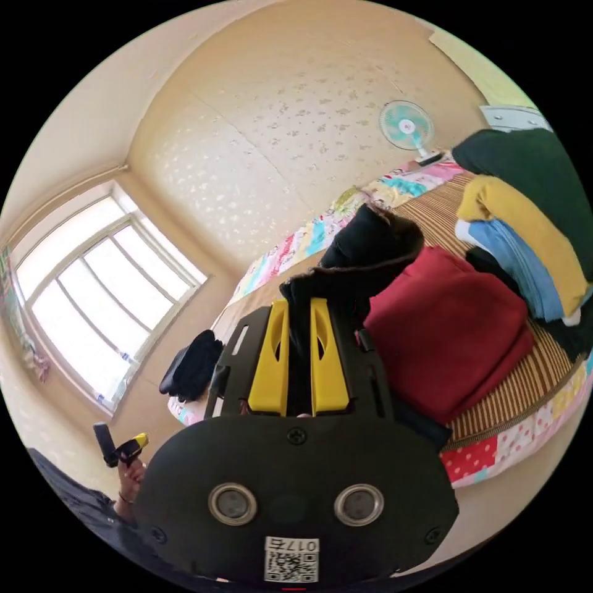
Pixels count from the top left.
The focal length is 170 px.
Find the depth of pixel x=426, y=341.
a) 17 cm
b) 11 cm
a) 17 cm
Pixel x=161, y=314 — depth?
a) 148 cm
b) 232 cm
a) 148 cm
Is it the case that pixel x=149, y=230 is closer to the camera than pixel x=385, y=325?
a) Yes
b) No
b) No
